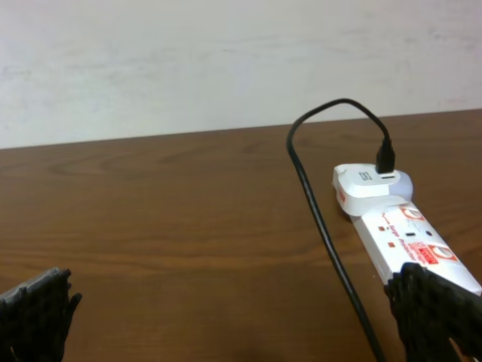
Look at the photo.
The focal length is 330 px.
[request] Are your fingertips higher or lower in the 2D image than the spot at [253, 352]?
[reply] Higher
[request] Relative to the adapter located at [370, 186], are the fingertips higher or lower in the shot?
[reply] Lower
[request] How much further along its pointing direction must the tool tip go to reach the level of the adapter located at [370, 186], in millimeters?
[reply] 224mm
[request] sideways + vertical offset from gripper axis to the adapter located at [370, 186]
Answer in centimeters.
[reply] Right 14.6cm, down 7.1cm
